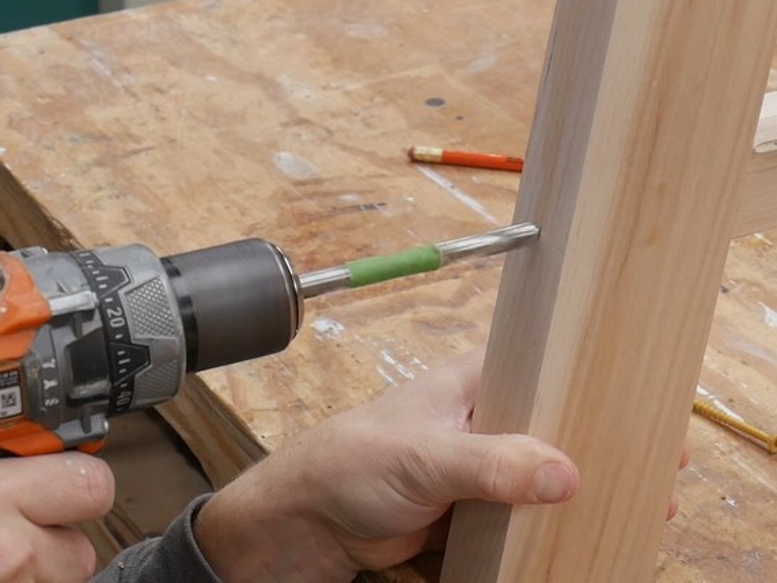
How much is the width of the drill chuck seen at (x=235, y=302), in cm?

Approximately 4.9 centimeters.

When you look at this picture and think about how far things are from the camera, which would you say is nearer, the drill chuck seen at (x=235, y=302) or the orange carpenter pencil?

The drill chuck.

